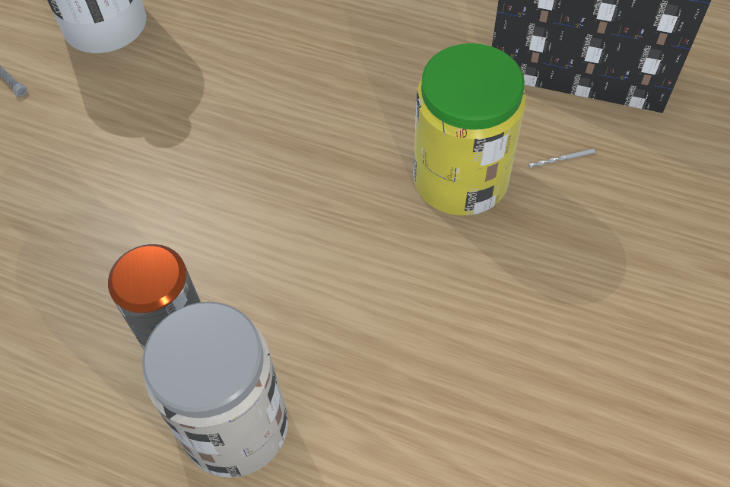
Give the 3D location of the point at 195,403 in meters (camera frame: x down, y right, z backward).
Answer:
(0.098, -0.104, -0.506)

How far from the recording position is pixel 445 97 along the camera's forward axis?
636mm

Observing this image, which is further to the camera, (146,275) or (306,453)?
(306,453)

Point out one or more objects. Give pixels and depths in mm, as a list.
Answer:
- jar (467,128): 635 mm

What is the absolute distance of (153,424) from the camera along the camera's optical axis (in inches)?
25.40

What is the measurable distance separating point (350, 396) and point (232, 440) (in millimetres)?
128

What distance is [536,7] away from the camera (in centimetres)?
73.1

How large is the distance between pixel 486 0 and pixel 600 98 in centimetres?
17.2

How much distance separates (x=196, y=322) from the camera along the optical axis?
0.54 meters

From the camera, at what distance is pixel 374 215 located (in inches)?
29.16

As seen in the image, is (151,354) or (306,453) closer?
(151,354)

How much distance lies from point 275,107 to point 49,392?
1.095ft

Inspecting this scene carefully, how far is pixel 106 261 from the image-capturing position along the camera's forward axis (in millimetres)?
723

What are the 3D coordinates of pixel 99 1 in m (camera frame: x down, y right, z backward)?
(-0.232, -0.256, -0.800)

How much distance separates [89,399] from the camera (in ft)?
2.16

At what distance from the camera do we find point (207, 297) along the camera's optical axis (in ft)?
2.30

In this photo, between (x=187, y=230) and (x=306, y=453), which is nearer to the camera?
(x=306, y=453)

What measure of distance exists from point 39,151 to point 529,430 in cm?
51.5
